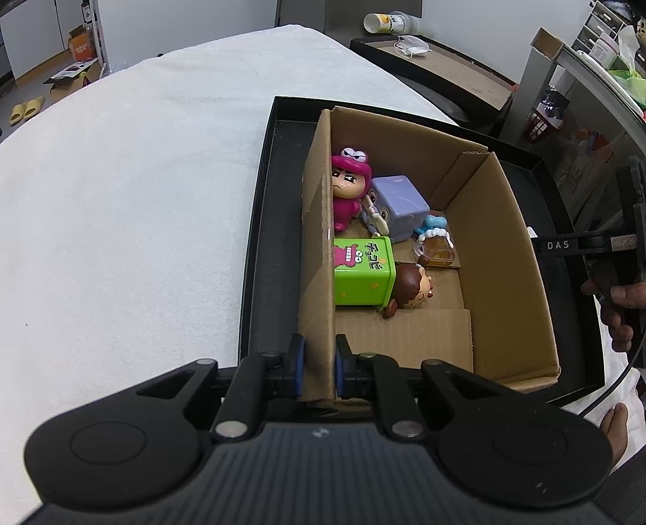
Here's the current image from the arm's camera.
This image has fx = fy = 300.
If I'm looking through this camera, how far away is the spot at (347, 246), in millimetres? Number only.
203
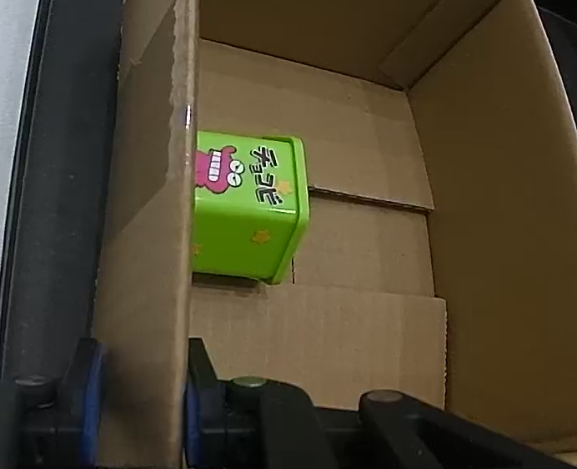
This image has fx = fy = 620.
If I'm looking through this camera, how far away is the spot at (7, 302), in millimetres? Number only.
190
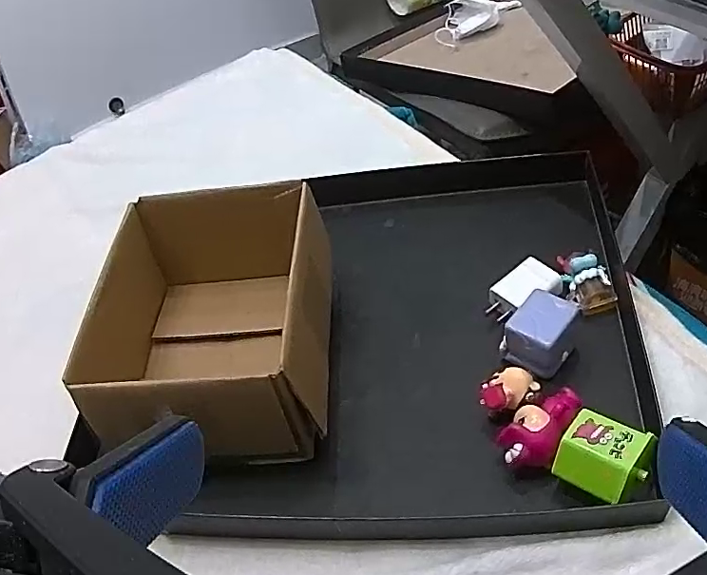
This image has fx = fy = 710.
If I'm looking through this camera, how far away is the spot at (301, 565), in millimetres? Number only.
425
